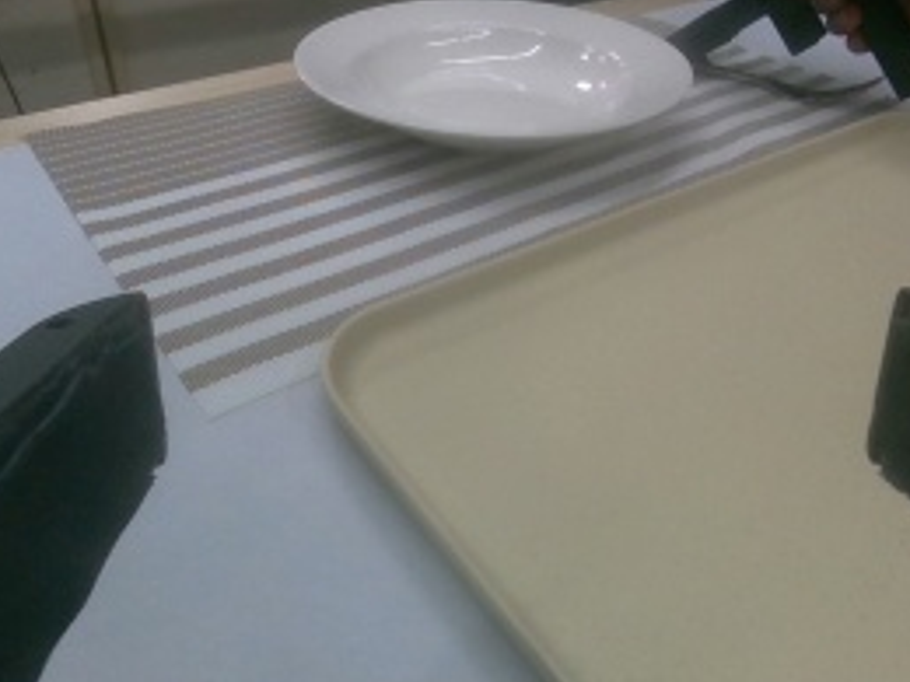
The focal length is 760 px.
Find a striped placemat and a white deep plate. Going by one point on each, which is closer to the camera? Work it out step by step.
Striped placemat: at (271, 211), depth ≈ 34.0 cm
White deep plate: at (484, 71), depth ≈ 46.8 cm
Depths: 34.0 < 46.8
Closer: striped placemat
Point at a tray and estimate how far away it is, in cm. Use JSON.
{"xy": [603, 396], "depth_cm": 24.4}
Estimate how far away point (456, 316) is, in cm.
27.5
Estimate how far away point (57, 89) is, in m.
1.382
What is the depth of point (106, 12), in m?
1.382
